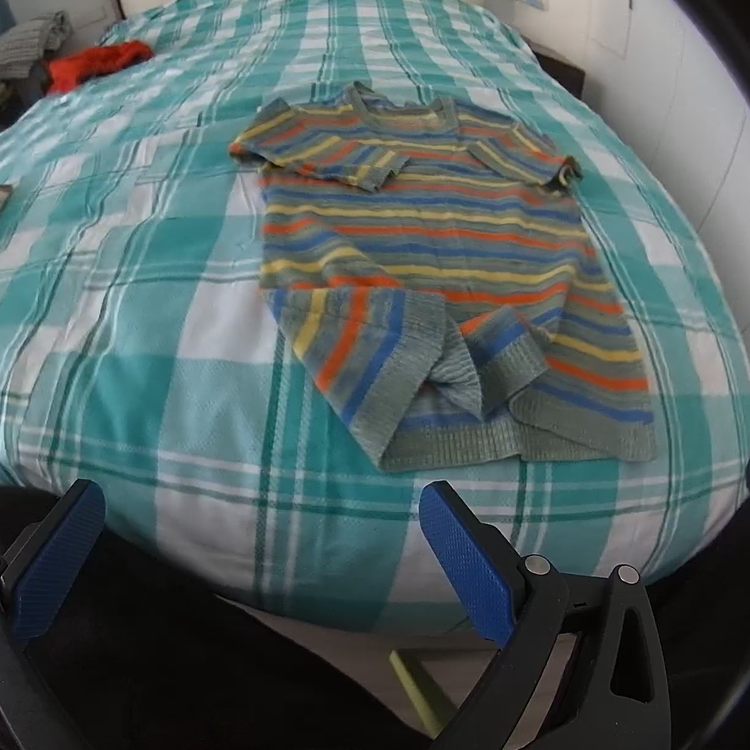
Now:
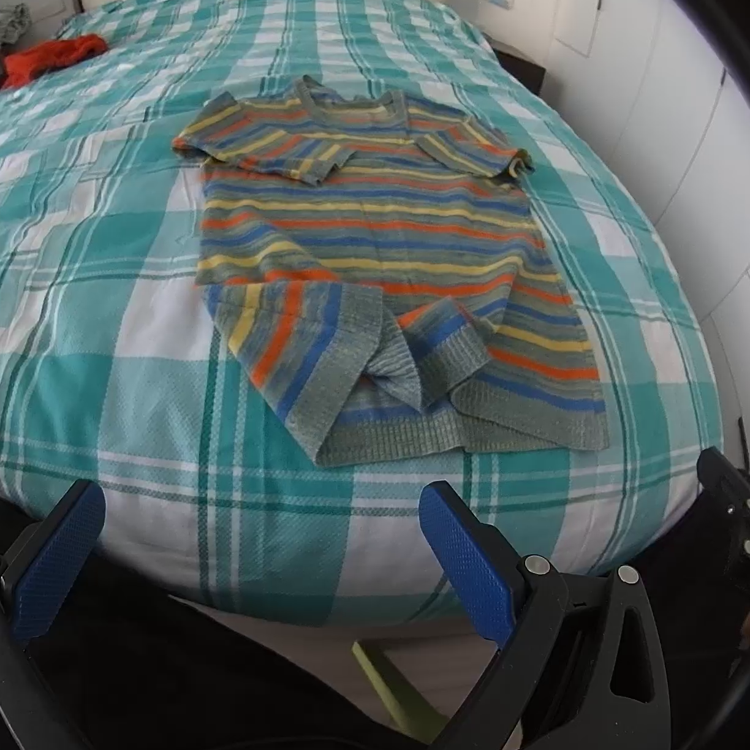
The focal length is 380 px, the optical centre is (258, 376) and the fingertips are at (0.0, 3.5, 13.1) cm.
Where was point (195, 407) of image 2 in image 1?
[259, 409]
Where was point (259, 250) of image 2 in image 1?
[322, 256]
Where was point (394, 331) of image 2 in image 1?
[457, 338]
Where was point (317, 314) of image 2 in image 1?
[382, 319]
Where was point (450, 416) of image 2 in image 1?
[507, 425]
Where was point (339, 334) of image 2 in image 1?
[403, 341]
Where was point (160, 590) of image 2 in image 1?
[209, 591]
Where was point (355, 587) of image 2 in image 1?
[407, 593]
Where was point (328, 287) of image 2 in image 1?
[392, 294]
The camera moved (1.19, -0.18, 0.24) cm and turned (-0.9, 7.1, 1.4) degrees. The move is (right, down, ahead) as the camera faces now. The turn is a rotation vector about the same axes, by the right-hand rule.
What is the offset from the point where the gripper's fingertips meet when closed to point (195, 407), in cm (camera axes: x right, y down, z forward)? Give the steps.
Same point in image 1: (259, 409)
Lens distortion: too large to triangulate
Depth by eye ≈ 25.0 cm
Right of the camera = (x - centre x) * depth / focal length = (195 - 258) * 25.0 / 380 = -4.1 cm
Down from the camera = (y - centre y) * depth / focal length = (407 - 376) * 25.0 / 380 = 2.0 cm
Offset = (right, down, depth) - fingertips = (-4.1, 2.0, 25.0) - (0.0, 3.5, 13.1) = (-4.1, -1.5, 11.9) cm
Is that point where the fingertips would close? no
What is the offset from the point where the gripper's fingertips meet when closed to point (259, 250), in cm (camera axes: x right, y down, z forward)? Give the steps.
Same point in image 1: (322, 256)
Lens distortion: too large to triangulate
Depth by eye ≈ 29.3 cm
Right of the camera ≈ 0.1 cm
Down from the camera ≈ -10.0 cm
Offset = (right, down, depth) - fingertips = (0.1, -10.0, 29.3) - (0.0, 3.5, 13.1) = (0.1, -13.5, 16.2) cm
Is that point where the fingertips would close? no
